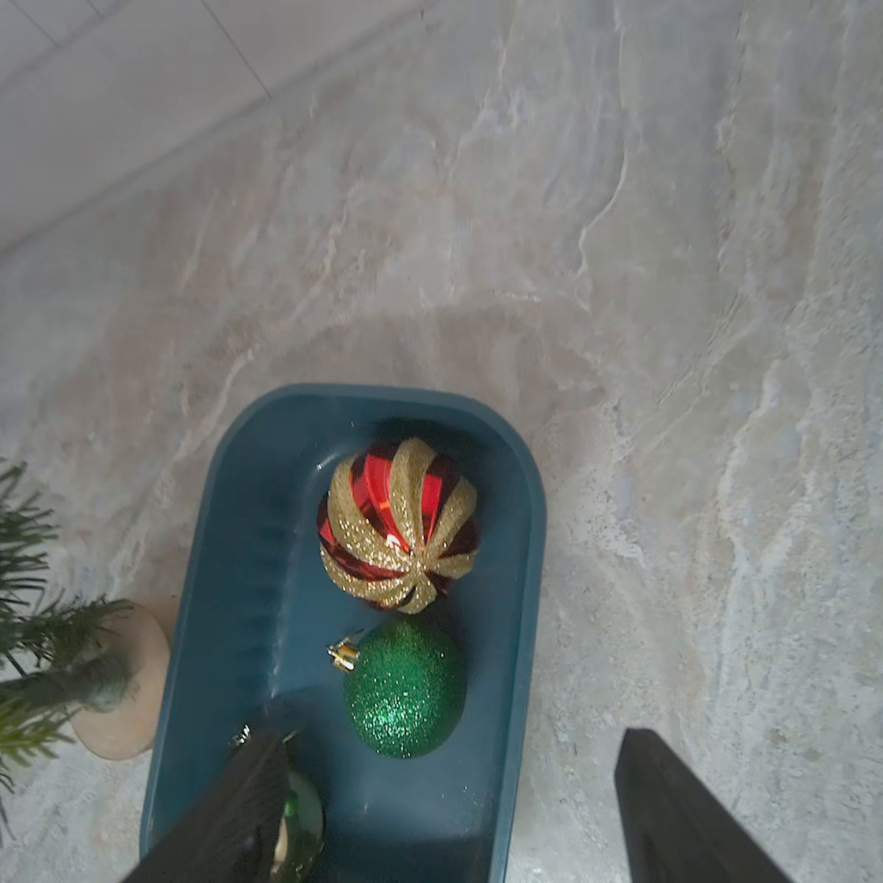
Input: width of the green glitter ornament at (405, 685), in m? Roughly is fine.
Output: 0.06
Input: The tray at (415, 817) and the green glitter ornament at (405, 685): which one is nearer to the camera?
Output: green glitter ornament
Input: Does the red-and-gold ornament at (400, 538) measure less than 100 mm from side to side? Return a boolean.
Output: true
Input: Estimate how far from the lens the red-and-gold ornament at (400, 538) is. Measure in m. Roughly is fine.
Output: 0.20
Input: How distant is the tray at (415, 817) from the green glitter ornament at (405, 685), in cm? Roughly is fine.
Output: 9
